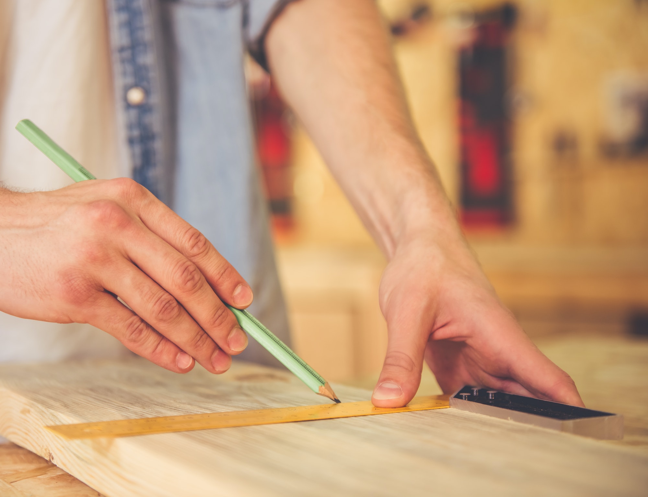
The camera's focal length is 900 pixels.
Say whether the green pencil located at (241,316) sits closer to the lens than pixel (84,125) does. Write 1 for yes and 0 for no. 1
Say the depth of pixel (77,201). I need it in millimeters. Roughly 353 millimeters.
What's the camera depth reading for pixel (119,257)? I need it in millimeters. Roughly 350 millimeters.
